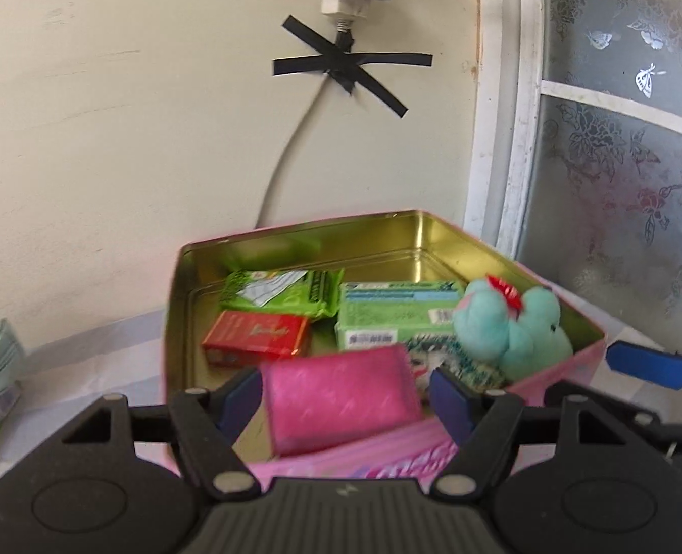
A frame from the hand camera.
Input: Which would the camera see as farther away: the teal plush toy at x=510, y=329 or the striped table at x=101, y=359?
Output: The striped table.
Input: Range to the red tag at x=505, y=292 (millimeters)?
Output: Approx. 252mm.
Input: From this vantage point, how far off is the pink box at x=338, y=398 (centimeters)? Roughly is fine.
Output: Approx. 22cm.
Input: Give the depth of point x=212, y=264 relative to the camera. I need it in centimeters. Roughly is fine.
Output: Approx. 40cm.
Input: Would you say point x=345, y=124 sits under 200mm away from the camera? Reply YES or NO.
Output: NO.
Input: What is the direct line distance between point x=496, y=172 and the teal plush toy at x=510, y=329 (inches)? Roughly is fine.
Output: Approx. 16in.
